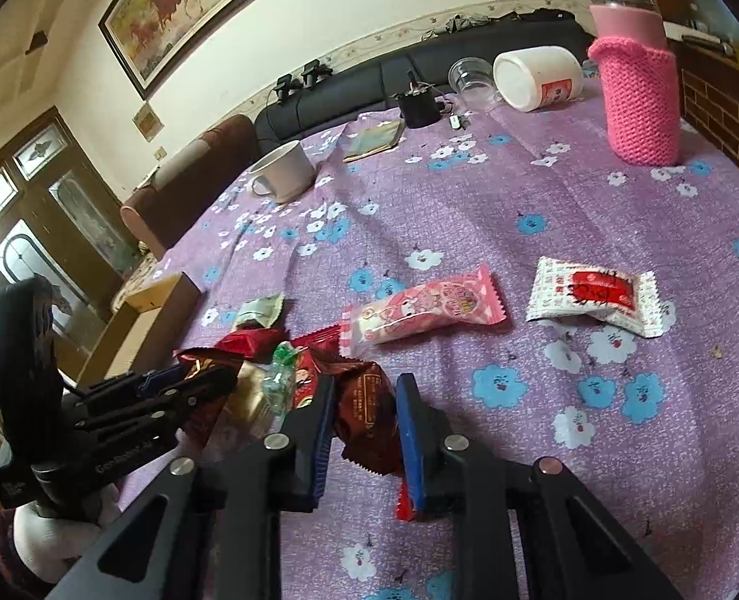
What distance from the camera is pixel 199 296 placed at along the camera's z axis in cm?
33.2

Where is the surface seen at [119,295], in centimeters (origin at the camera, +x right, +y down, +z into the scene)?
(-216.5, -4.8, 207.8)

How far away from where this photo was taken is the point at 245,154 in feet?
5.263

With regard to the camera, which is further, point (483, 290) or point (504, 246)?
point (504, 246)

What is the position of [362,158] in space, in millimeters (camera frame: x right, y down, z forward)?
(-9, -194, 400)

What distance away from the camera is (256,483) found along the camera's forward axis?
0.060 m

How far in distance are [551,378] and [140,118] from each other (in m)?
2.913

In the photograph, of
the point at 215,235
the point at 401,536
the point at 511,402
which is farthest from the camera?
the point at 215,235

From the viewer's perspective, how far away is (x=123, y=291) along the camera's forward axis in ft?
6.827

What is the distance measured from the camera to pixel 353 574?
3.76 inches

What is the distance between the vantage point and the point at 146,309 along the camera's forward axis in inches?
15.42

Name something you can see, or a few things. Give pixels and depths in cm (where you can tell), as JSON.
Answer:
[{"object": "white-and-red packet", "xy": [593, 295], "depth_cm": 12.0}, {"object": "small red packet", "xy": [406, 504]}, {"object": "pink packet", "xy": [423, 313], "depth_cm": 15.7}]

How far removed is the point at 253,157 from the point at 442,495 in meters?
1.853

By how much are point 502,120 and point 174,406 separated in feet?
1.405

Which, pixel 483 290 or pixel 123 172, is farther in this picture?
pixel 123 172

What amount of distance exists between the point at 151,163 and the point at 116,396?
288.3 centimetres

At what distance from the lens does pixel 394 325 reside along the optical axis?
16.0cm

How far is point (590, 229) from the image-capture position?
16.3cm
